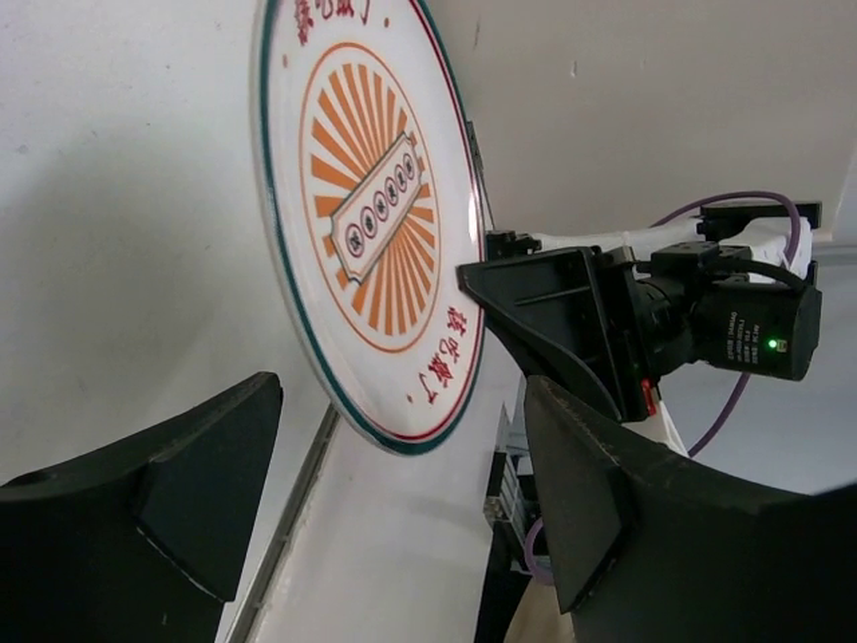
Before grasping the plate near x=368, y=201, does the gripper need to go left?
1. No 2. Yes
2. Yes
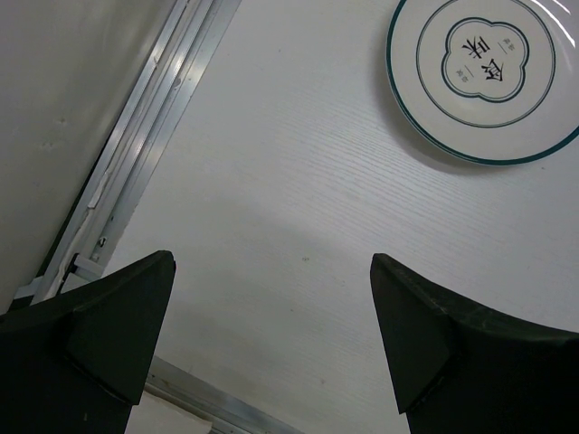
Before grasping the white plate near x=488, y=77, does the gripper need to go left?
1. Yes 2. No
2. No
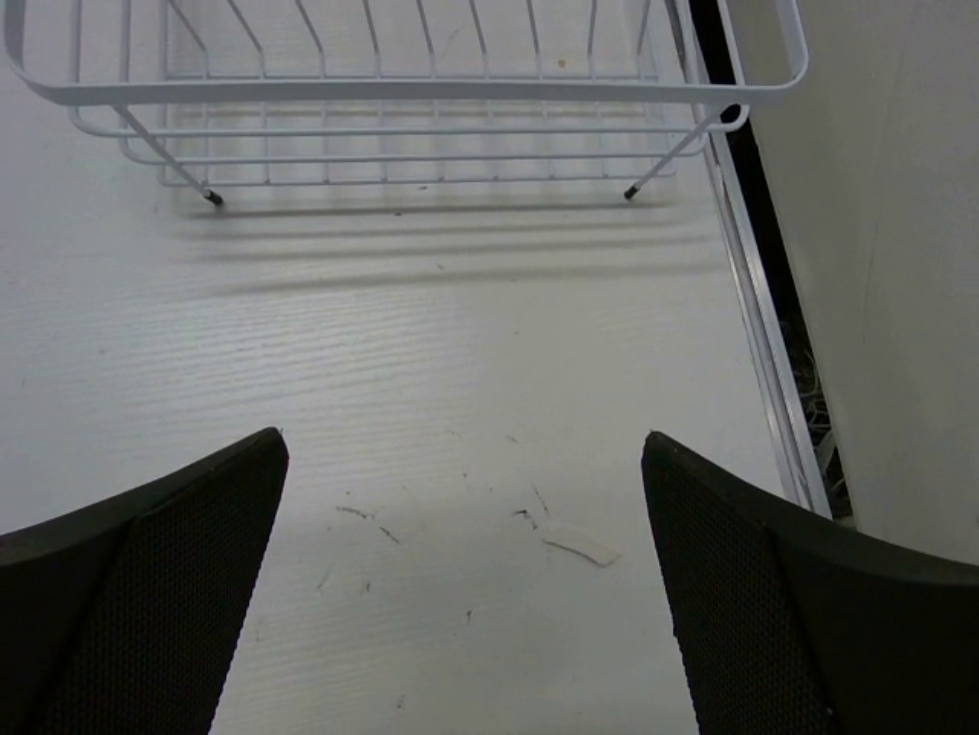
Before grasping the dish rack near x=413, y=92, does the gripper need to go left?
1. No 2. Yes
2. Yes
